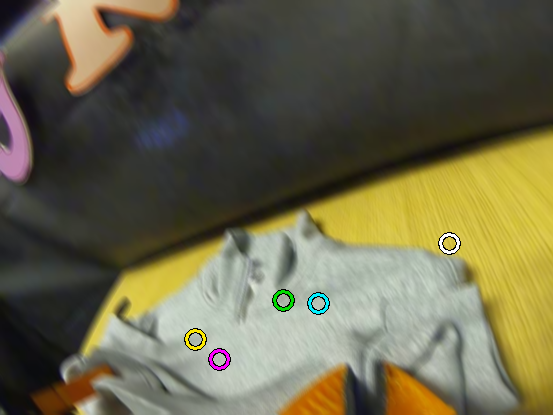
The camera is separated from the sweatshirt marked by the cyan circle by 0.202 m.
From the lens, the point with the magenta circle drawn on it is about 0.222 m away.
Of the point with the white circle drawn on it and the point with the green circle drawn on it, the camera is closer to the point with the white circle drawn on it.
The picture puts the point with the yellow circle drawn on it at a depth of 0.260 m.
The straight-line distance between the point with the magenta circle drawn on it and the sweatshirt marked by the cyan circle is 0.110 m.
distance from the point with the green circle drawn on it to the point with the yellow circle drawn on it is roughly 0.108 m
